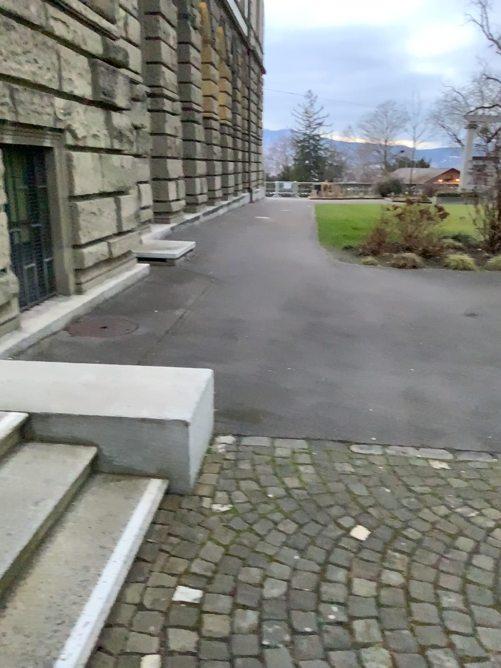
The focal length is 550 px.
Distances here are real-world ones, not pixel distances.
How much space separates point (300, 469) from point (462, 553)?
2.95ft

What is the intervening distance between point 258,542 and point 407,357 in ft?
9.27

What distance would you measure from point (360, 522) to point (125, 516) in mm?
1041

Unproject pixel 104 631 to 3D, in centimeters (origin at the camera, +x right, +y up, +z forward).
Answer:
(-49, -103, 188)

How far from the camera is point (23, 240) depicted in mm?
4812

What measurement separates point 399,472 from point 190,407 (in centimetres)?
117

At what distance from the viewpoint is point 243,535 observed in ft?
7.89

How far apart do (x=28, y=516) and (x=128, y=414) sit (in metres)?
0.64

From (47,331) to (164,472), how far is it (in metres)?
2.77

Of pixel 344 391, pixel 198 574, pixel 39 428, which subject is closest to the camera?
pixel 198 574

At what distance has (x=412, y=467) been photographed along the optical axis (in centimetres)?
300

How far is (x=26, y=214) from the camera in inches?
191

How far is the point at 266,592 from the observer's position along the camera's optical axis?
2.10 metres

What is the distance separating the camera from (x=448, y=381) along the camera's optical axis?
426cm

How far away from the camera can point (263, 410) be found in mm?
3652

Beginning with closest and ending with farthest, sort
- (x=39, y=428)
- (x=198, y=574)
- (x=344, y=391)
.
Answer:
(x=198, y=574) < (x=39, y=428) < (x=344, y=391)

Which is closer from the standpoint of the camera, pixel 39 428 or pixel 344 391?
pixel 39 428

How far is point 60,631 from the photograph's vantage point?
1.79 metres

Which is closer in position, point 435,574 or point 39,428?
point 435,574

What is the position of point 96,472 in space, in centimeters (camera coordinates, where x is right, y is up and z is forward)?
(-73, -70, 267)

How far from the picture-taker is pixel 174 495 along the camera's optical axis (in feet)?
8.69

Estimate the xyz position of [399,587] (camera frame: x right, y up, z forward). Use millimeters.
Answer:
(573, -996, 2121)
